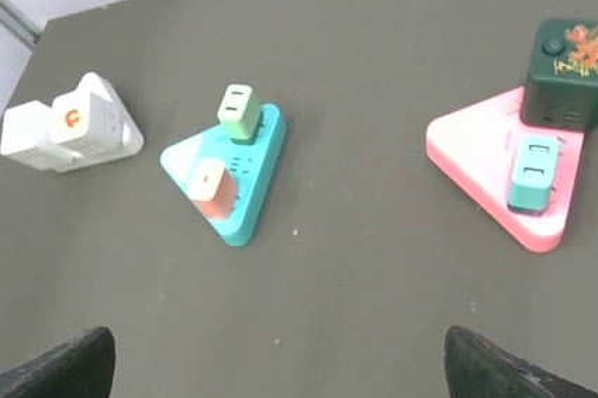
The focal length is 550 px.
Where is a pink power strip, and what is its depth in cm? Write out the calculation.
Pixel: (472, 144)
Edge pixels: (465, 108), (569, 205)
Apparent size = sqrt((569 - 465)**2 + (205 - 108)**2) = 142 px
Real size ~ 11.3 cm
Depth = focal length * real size / apparent size = 550 * 11.3 / 142 = 43.8 cm
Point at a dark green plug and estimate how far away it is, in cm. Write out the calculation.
Pixel: (576, 56)
Edge pixels: (564, 128), (582, 20)
Apparent size = sqrt((582 - 564)**2 + (128 - 20)**2) = 109 px
Real size ~ 7.4 cm
Depth = focal length * real size / apparent size = 550 * 7.4 / 109 = 37.3 cm
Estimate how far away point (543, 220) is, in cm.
39.4
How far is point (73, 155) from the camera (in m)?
0.682
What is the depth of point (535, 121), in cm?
41.6
